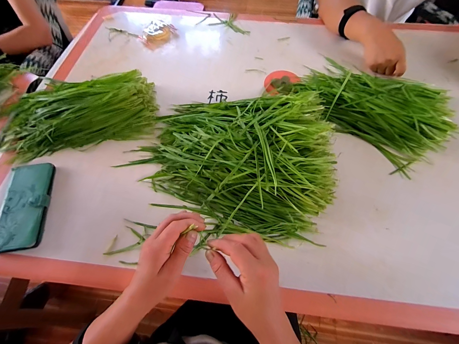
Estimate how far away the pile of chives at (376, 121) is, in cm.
49.1
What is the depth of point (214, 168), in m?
0.373
